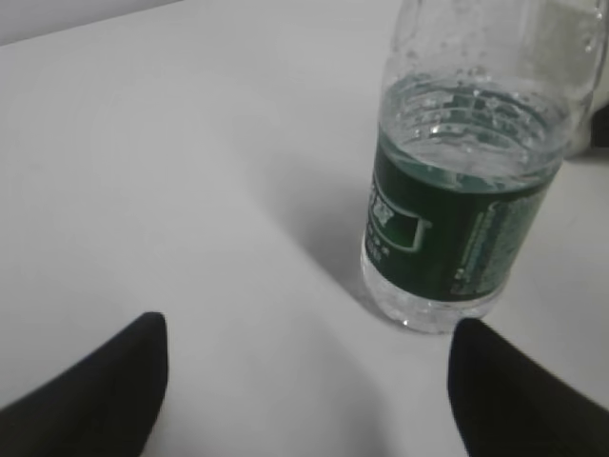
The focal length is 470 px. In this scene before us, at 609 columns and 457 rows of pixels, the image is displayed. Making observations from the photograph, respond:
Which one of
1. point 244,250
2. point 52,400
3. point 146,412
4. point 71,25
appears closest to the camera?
point 52,400

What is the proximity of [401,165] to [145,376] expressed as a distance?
8.8cm

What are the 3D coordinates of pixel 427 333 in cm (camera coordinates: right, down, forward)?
(4.9, 4.8, 18.5)

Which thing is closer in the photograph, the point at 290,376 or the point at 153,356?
the point at 153,356

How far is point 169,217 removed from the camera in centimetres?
23.2

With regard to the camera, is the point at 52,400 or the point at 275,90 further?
the point at 275,90

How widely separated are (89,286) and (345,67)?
240 millimetres

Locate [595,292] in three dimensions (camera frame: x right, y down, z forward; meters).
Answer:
(0.123, 0.034, 0.200)

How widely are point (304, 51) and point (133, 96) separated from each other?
0.445 feet

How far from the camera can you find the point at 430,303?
0.546 feet

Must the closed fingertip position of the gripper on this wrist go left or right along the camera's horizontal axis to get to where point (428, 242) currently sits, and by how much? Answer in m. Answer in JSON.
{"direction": "right", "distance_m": 0.037}

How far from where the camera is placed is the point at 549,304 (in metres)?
0.196

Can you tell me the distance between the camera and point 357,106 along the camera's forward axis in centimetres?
31.1

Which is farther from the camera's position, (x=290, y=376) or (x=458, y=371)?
(x=290, y=376)

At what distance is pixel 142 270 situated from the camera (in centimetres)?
20.7

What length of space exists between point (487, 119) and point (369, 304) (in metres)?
0.099

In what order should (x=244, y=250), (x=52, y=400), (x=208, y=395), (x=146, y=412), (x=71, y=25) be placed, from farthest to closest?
1. (x=71, y=25)
2. (x=244, y=250)
3. (x=208, y=395)
4. (x=146, y=412)
5. (x=52, y=400)

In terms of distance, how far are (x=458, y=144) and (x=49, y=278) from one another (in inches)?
6.94

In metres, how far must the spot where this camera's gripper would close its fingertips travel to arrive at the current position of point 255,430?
0.058

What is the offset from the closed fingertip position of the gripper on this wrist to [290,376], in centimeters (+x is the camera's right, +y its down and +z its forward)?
(-0.7, 2.8, 5.1)

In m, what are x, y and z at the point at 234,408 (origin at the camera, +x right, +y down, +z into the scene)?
(-0.024, 0.068, 0.163)

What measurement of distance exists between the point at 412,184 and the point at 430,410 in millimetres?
82

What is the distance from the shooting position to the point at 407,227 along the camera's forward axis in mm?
148

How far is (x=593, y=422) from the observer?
0.248 feet

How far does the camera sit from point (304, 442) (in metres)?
0.155

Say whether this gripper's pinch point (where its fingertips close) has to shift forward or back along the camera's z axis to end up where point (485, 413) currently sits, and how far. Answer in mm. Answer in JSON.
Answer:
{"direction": "back", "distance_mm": 21}

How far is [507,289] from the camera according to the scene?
0.659 ft
